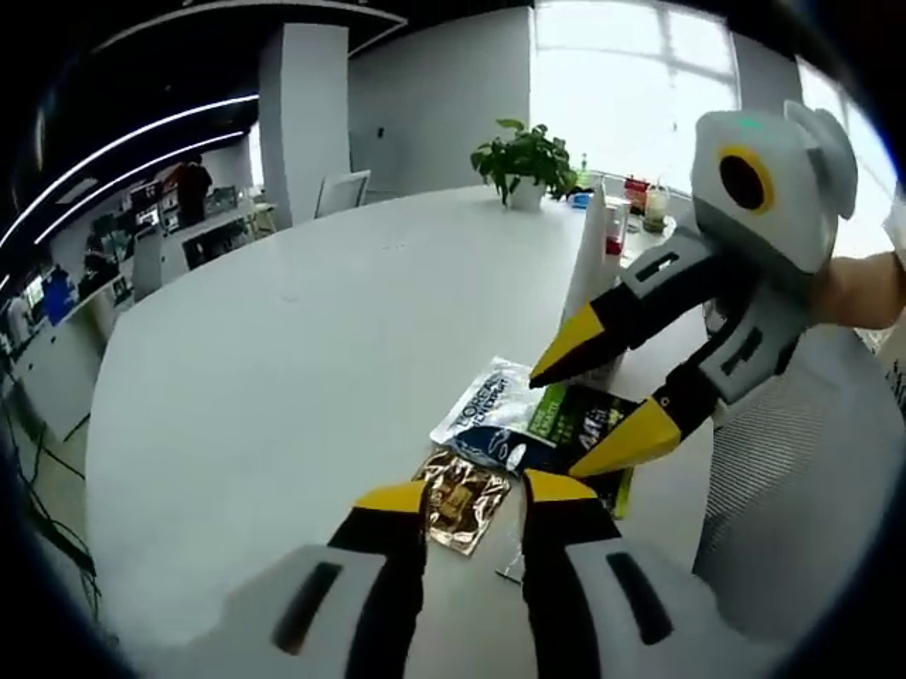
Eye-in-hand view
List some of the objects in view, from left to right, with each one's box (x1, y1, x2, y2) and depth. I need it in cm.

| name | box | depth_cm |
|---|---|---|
| grey mesh chair | [314, 170, 371, 219] | 108.7 |
| brown foil packet | [413, 446, 511, 556] | 18.3 |
| green potted plant | [470, 119, 576, 211] | 84.7 |
| black green snack packet | [528, 383, 638, 519] | 23.2 |

